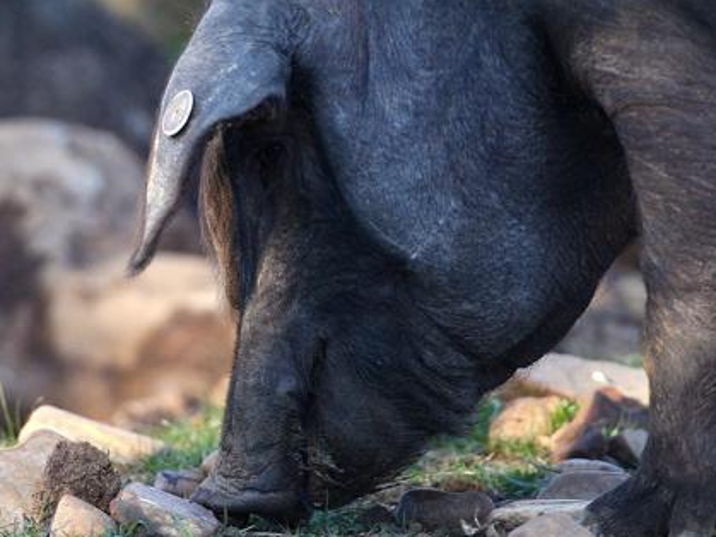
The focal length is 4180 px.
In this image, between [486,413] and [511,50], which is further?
[486,413]

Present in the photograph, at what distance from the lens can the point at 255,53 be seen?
7.99 metres

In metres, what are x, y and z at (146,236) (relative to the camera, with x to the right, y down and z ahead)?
(-0.39, -0.06, 7.73)

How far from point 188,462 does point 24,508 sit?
1.77m

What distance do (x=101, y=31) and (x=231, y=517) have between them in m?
16.1

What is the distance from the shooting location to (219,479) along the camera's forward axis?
8.57 meters

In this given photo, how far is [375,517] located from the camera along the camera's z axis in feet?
29.2

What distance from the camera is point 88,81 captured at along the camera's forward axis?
24010 mm

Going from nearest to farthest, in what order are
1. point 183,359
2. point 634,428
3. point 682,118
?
point 682,118, point 634,428, point 183,359

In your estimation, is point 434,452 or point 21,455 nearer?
point 21,455

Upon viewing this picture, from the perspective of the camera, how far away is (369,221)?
8109 mm

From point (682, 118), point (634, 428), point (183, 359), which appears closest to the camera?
point (682, 118)

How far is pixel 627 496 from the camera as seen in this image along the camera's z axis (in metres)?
8.09

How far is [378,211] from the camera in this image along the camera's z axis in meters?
8.10

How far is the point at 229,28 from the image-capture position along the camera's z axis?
816 cm

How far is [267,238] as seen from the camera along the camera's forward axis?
838 centimetres

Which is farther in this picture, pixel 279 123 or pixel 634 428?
pixel 634 428

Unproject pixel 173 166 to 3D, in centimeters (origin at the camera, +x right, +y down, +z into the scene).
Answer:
(-34, -19, 772)

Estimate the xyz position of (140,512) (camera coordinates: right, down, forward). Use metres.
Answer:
(-0.43, 0.49, 8.35)

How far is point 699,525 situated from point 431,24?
1.12 metres

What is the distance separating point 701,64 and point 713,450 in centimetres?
76

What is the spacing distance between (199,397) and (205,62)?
9187 millimetres

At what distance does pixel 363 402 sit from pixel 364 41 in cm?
77
